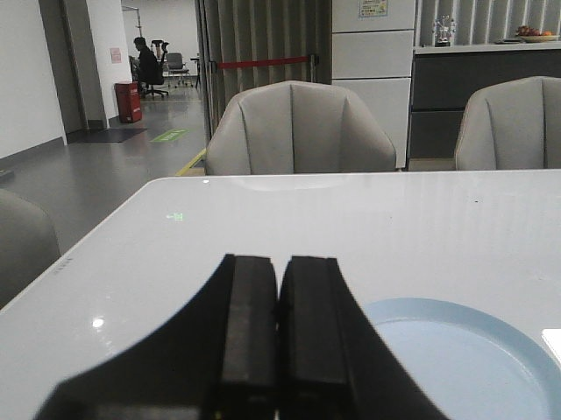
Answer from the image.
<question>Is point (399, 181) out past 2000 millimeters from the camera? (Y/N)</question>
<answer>N</answer>
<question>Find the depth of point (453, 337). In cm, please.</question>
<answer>Maybe 40.4 centimeters.</answer>
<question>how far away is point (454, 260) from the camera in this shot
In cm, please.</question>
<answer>Maybe 54.3 centimeters.</answer>
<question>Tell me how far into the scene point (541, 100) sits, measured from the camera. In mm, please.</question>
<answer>Estimated at 1060 millimeters.</answer>
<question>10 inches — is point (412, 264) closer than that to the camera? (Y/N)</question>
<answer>N</answer>
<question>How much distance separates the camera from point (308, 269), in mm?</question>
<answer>Roughly 109 millimeters.</answer>
